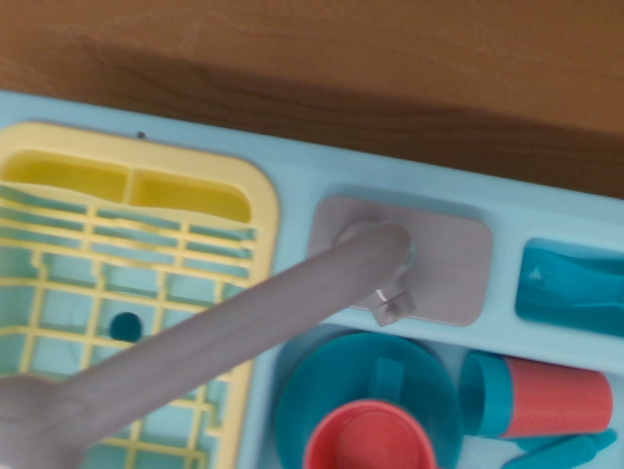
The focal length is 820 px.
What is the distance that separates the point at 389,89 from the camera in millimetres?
496

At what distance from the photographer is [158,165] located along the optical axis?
15.14 inches

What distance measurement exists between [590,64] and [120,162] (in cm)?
29.0

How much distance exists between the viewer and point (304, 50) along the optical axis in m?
0.495

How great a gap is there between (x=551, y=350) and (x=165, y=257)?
197 millimetres

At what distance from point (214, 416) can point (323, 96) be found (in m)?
0.206

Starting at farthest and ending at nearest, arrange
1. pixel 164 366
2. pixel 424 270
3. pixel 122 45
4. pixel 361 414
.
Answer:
pixel 122 45 → pixel 361 414 → pixel 424 270 → pixel 164 366

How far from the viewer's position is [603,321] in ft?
1.332

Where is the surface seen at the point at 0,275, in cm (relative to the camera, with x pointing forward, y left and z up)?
(40.2, 15.1, -2.0)

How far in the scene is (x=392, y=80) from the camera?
49.6 centimetres

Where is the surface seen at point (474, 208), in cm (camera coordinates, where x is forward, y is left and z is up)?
(38.9, -7.7, 1.2)

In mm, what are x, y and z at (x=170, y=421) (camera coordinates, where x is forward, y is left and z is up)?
(435, 74, -98)

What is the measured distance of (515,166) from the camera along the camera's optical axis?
0.495 metres

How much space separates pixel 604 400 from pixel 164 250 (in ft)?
0.776

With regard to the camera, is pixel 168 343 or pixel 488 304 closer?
pixel 168 343

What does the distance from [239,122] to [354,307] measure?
6.75 inches

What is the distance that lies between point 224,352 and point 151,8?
0.338 metres

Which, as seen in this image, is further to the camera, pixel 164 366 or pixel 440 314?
pixel 440 314

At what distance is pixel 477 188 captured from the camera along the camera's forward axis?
0.392 meters

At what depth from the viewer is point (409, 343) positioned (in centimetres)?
43.1

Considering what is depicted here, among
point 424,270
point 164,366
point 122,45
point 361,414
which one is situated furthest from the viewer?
point 122,45

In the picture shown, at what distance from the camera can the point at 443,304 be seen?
0.372 meters

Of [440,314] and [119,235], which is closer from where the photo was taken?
[440,314]
